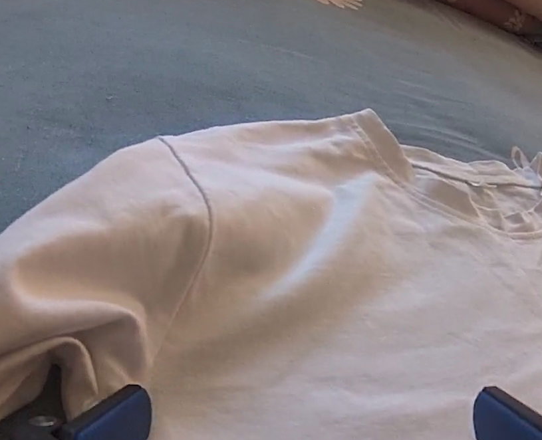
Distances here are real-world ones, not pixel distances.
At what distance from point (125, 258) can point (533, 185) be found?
0.31m

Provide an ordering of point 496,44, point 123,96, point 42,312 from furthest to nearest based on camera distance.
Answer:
1. point 496,44
2. point 123,96
3. point 42,312

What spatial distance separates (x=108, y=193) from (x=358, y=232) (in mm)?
126

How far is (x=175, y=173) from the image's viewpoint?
0.19 m

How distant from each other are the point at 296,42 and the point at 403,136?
5.37 inches

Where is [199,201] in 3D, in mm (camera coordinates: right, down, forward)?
(-27, -7, 183)

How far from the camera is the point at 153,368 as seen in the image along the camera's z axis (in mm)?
153

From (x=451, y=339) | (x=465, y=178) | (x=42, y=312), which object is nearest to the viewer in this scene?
(x=42, y=312)

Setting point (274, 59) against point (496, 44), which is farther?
point (496, 44)

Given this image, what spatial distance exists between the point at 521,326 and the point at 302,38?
0.30 metres

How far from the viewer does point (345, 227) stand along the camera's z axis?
0.776 ft

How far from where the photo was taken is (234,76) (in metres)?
0.33

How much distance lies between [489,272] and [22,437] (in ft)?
0.79

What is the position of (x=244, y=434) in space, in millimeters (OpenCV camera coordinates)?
(-9, 68, 147)

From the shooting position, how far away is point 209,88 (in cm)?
31.0

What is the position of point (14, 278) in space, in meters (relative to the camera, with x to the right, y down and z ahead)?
(-0.069, 0.014, 0.120)

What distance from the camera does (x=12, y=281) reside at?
0.12 meters

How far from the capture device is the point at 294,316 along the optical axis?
0.625 ft

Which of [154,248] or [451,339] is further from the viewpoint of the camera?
[451,339]

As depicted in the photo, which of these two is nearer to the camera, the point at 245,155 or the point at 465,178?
the point at 245,155

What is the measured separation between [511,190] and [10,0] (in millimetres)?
428

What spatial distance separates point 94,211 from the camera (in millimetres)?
151

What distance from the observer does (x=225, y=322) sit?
17.6cm
